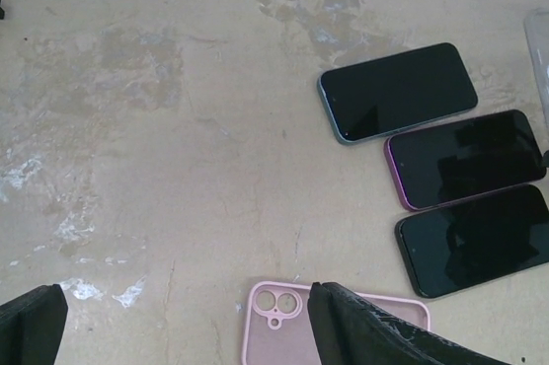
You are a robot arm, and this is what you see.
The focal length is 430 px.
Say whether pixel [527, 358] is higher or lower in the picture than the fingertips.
In the picture, pixel [527, 358] appears lower than the fingertips.
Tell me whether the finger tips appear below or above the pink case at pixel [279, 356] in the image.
In the image, the finger tips are above the pink case at pixel [279, 356].
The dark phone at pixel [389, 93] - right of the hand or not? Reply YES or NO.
YES
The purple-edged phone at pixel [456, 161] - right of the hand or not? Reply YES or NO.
YES
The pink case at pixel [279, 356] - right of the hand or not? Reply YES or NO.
YES
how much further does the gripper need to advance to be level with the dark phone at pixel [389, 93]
Roughly 26.1 centimeters ahead of the tips.
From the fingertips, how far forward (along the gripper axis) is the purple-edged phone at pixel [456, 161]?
Still 21.1 centimeters.
